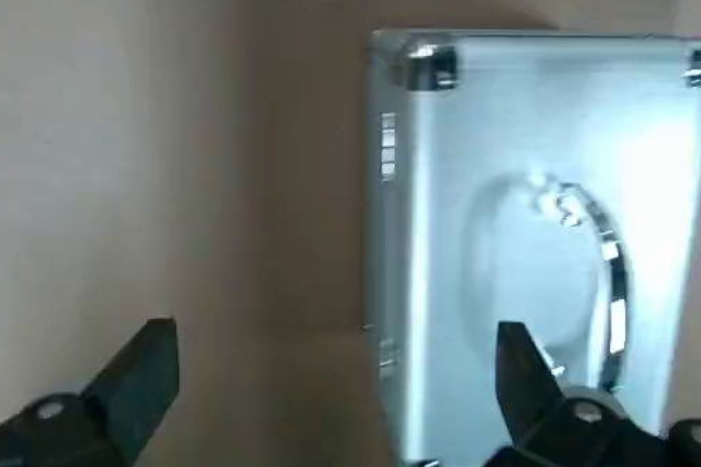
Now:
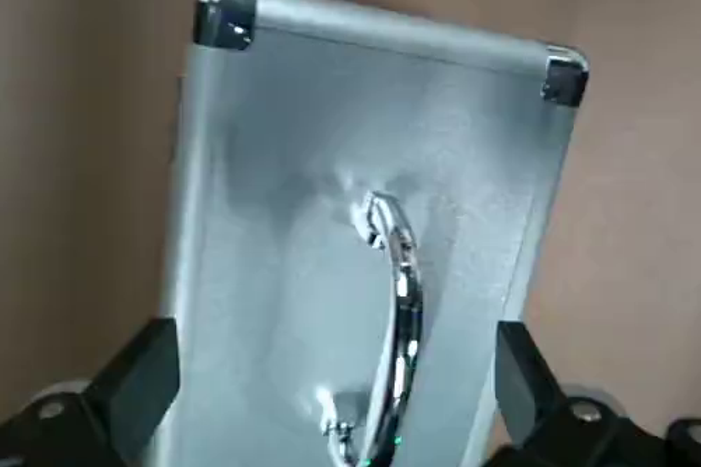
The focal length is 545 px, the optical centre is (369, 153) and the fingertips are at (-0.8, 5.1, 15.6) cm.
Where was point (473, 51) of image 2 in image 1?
[627, 57]
